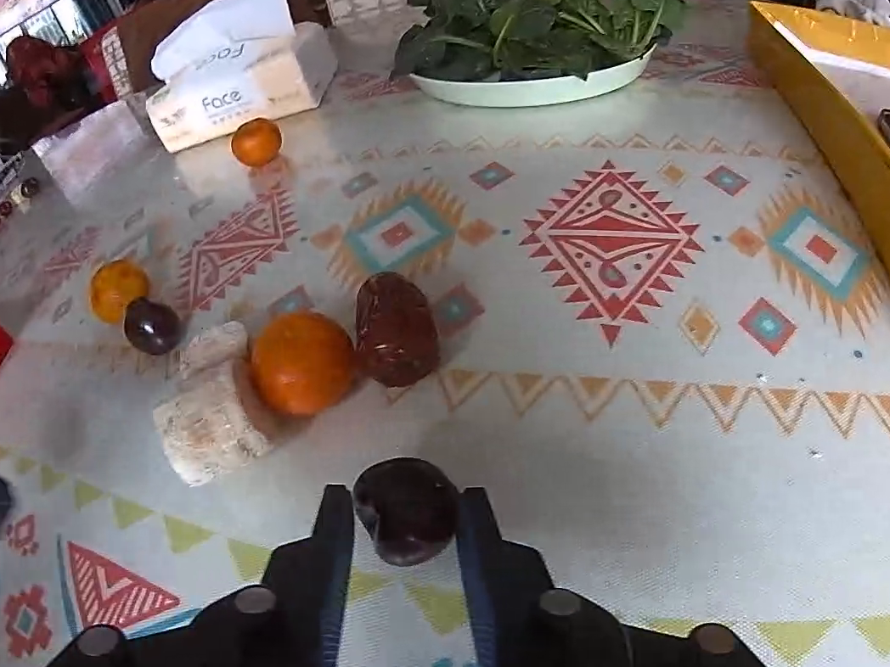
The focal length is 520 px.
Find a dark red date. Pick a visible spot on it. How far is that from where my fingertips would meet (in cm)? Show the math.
Where the fingertips would meet: pixel (402, 509), depth ≈ 12.9 cm
Dark red date: pixel (397, 327), depth ≈ 15.7 cm
Ahead = object depth - fingertip depth = 15.7 - 12.9 = 2.8 cm
Right of the fingertips ≈ -0.2 cm
Down from the fingertips ≈ -4.8 cm
Straight-line distance = √(ahead² + right² + down²) = √(2.8² + (-0.2)² + (-4.8)²) = 5.6 cm
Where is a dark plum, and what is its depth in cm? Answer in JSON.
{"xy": [408, 513], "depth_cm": 12.0}
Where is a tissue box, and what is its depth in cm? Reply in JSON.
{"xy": [238, 74], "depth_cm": 32.6}
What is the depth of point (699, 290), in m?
0.161
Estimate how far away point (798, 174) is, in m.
0.183
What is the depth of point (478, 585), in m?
0.090
